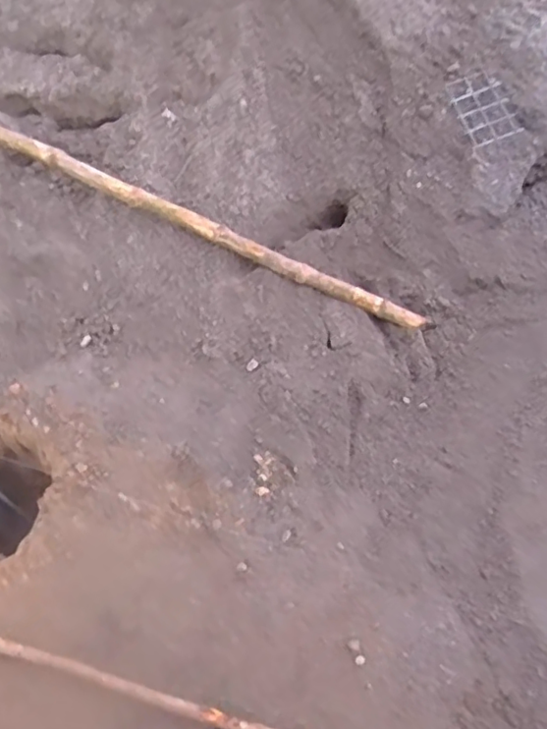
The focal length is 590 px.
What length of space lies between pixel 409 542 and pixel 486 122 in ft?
3.845

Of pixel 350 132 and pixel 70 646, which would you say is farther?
pixel 350 132

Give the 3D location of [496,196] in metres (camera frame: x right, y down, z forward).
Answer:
(0.625, -0.470, 1.644)

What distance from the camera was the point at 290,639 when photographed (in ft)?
4.490

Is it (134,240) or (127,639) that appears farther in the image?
(134,240)

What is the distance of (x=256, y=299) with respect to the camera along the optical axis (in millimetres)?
1712

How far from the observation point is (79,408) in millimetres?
1662

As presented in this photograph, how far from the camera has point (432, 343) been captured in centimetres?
163.3

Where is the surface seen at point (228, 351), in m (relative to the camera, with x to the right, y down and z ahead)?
(-0.129, -0.038, 1.707)

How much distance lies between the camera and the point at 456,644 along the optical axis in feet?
4.339

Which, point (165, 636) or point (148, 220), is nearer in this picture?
point (165, 636)

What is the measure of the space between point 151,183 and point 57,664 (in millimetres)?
1304

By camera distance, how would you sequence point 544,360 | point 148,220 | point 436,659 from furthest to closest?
point 148,220 > point 544,360 > point 436,659

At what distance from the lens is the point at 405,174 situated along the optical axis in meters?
1.664

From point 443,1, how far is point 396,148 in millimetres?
440

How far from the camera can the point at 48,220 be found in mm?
1904

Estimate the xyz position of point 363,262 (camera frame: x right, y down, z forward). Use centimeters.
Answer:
(26.4, -29.7, 172.6)

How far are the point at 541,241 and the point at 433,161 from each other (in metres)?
0.392

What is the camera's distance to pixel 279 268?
1685 millimetres

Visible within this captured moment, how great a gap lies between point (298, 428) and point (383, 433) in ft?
0.737

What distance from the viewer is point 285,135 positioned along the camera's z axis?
1.729 m

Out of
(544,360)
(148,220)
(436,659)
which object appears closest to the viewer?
(436,659)

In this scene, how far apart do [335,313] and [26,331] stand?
903mm
